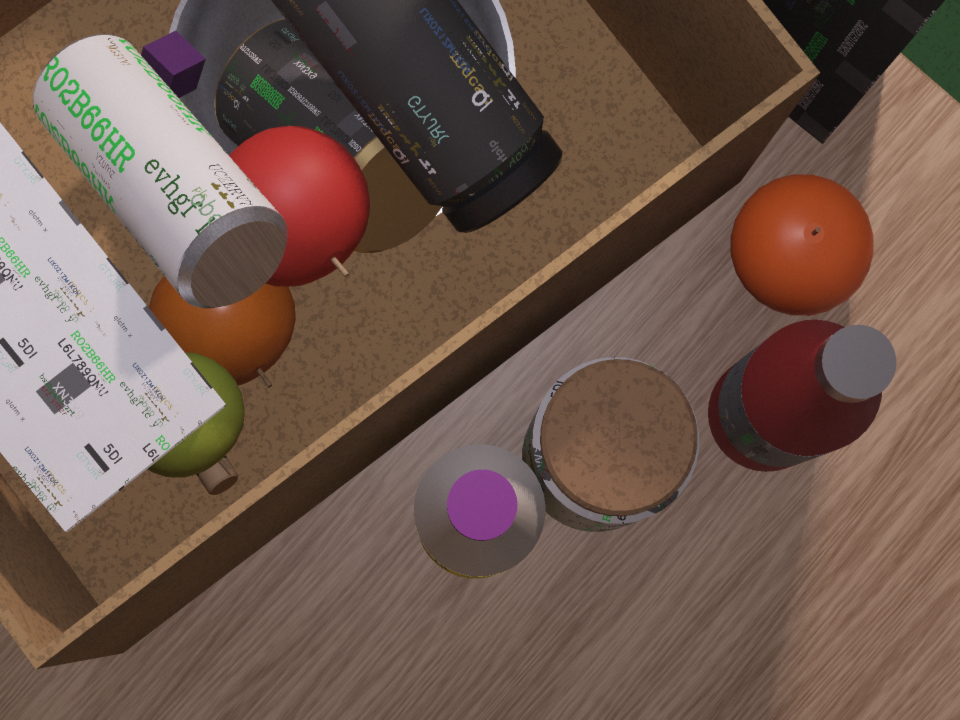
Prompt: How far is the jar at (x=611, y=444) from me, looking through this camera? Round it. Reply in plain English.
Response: Approximately 35 in.

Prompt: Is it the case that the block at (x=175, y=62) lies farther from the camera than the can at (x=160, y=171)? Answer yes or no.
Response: Yes

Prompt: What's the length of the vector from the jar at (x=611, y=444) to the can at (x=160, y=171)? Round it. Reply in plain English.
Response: roughly 9 in

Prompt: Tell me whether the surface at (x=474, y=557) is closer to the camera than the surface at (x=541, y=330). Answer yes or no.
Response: Yes

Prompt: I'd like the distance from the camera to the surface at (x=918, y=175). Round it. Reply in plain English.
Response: Roughly 41 in from the viewpoint.

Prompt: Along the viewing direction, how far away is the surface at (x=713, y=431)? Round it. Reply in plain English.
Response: It's roughly 40 in from the lens.

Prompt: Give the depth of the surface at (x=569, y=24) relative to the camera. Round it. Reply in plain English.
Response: 41 in, roughly.

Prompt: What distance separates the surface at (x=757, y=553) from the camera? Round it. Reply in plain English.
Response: I'd say 40 in.

